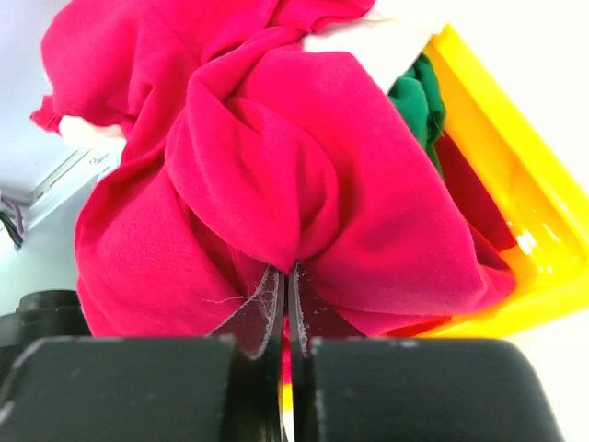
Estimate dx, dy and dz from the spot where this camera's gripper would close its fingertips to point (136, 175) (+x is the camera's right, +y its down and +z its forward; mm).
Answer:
(-75, -43, 26)

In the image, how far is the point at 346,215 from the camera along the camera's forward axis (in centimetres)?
13.4

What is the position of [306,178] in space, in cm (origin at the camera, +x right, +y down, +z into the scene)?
(0.5, -1.6, 13.3)

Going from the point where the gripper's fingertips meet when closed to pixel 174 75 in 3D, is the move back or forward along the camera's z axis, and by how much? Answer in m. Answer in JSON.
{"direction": "forward", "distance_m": 0.027}

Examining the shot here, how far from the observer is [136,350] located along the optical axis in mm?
33

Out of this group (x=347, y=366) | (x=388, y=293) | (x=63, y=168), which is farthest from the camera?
(x=63, y=168)

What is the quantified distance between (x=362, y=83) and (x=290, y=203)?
5.2cm

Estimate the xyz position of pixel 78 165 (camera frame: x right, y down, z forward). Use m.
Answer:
(-0.274, -0.072, 0.456)

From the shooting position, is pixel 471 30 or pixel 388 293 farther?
pixel 471 30

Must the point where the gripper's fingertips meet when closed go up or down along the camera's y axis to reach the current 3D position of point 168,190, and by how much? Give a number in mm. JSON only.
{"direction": "up", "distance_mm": 34}

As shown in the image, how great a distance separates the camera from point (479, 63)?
0.170 m

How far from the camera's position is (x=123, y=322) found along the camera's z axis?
0.146 metres

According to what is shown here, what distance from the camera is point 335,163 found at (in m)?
0.136

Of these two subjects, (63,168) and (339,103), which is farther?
(63,168)

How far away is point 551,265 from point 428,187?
0.240 feet

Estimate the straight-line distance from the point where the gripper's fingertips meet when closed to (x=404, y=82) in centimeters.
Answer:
10.4

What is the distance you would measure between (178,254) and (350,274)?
6.6cm

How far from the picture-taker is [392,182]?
0.412ft

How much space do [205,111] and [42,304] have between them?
0.146 metres

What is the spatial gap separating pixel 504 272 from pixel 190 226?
0.126 meters

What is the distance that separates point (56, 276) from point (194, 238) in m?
0.384

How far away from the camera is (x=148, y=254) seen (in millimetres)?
143

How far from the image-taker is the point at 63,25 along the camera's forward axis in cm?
19.2

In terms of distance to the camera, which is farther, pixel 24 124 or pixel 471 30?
pixel 24 124

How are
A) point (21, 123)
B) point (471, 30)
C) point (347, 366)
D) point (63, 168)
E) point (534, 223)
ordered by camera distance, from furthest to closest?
point (63, 168), point (21, 123), point (471, 30), point (534, 223), point (347, 366)

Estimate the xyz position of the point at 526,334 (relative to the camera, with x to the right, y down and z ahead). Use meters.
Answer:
(0.121, 0.058, 0.185)

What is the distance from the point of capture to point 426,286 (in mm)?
124
